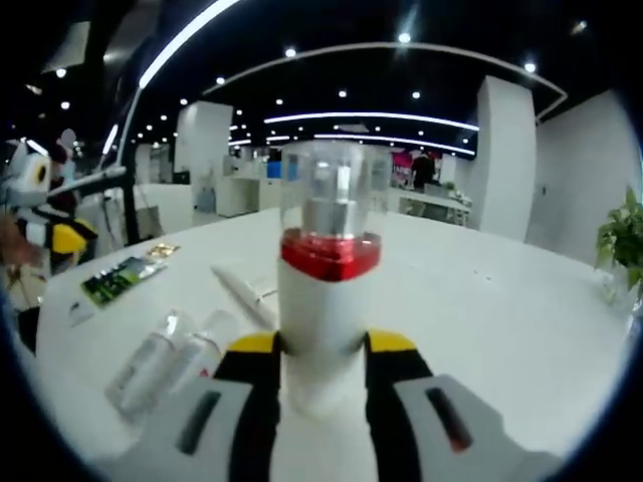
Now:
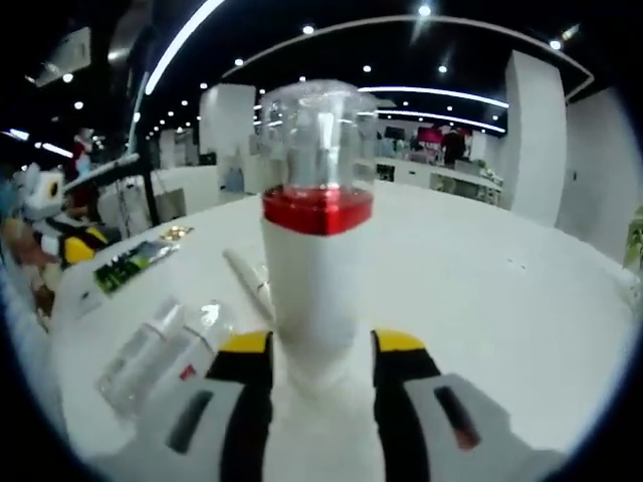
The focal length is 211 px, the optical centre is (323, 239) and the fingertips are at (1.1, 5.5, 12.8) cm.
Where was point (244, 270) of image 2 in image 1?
[237, 285]
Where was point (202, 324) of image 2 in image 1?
[212, 332]
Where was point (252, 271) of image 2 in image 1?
[246, 286]
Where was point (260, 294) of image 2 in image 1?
[260, 309]
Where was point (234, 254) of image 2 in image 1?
[224, 271]
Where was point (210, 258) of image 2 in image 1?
[199, 274]
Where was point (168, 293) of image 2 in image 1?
[165, 306]
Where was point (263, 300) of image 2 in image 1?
[262, 313]
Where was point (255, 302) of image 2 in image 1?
[250, 314]
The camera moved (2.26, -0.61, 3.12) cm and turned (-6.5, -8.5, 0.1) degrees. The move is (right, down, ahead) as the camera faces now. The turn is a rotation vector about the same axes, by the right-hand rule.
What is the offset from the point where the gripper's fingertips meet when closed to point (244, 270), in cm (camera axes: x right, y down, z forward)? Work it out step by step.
In image 1: (237, 285)
Lens distortion: too large to triangulate
Depth ≈ 22.3 cm
Right of the camera ≈ -8.8 cm
Down from the camera ≈ 3.5 cm
From the fingertips = (right, down, depth) - fingertips = (-8.8, 3.5, 22.3) - (1.1, 5.5, 12.8) = (-9.9, -2.0, 9.5) cm
If I closed now, would that point be between the fingertips? no
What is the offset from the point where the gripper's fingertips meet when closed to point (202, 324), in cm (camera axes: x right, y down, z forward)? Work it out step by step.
In image 1: (212, 332)
Lens distortion: large, but it has little effect on this depth
With the camera's turn undone = (212, 332) rotated by (6.5, 8.5, -0.1) degrees = (253, 300)
Disparity in x = 253 - 202 = 51 px
Pixels from centre = 253 - 323 = -70 px
Depth = (focal length * move right - pixels from centre * move ahead) / disparity = (211 * 2.26 - (-70) * 3.12) / 51 = (476.86 - (-218.4)) / 51 = 695.26 / 51 = 13.6 cm
Right of the camera ≈ -9.5 cm
Down from the camera ≈ 6.7 cm
From the fingertips = (right, down, depth) - fingertips = (-9.5, 6.7, 13.6) - (1.1, 5.5, 12.8) = (-10.6, 1.2, 0.8) cm
If I closed now, would that point be between the fingertips? no
